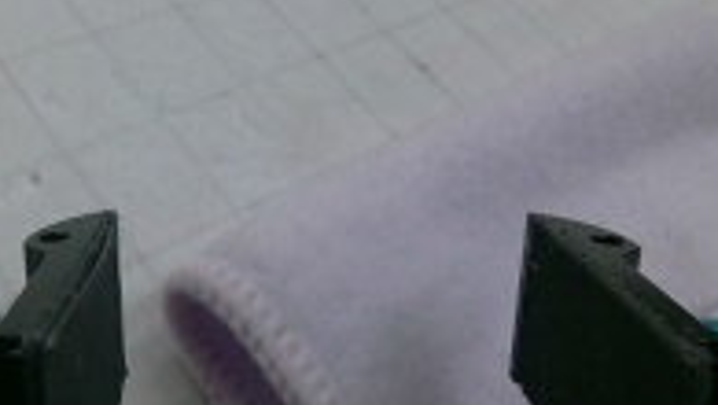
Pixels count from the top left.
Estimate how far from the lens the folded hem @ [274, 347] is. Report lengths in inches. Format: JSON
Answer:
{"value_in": 3.7}
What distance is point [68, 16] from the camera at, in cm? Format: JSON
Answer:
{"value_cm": 15.0}
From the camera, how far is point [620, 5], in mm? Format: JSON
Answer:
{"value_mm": 217}
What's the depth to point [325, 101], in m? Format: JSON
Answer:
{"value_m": 0.159}
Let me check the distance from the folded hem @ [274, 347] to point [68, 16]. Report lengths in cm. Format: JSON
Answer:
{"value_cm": 9.0}
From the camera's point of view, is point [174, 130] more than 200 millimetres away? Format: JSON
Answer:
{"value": false}
